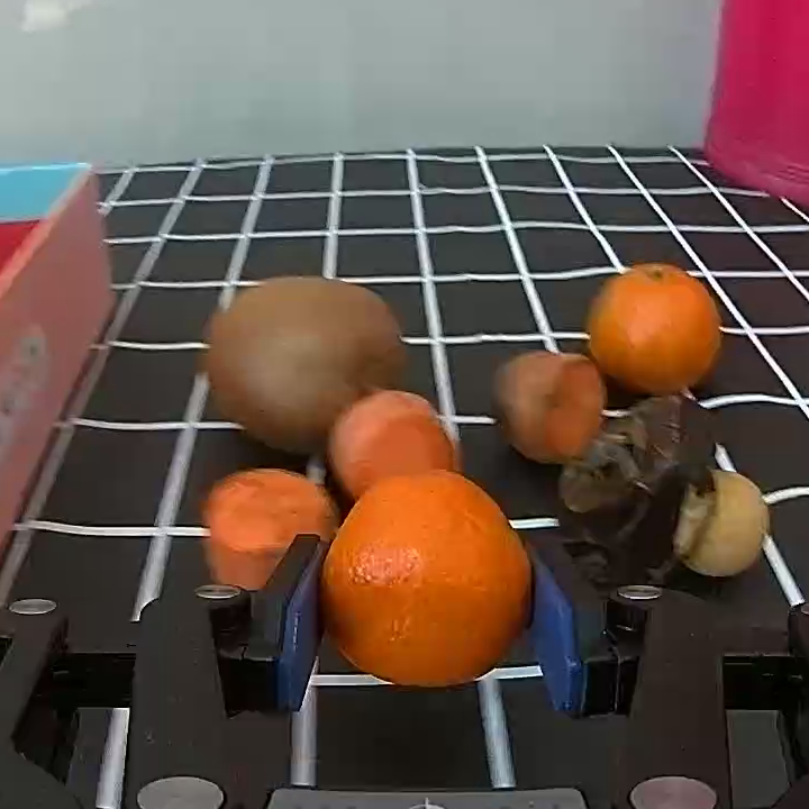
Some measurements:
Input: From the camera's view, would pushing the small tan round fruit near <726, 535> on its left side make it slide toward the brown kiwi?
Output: No
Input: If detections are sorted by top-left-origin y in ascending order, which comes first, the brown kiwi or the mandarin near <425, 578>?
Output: The brown kiwi
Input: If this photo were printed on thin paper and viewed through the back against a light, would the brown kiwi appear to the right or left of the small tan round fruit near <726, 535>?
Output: Right
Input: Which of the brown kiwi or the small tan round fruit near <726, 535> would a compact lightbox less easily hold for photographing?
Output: The brown kiwi
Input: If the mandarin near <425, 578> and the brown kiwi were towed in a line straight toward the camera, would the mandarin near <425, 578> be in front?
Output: Yes
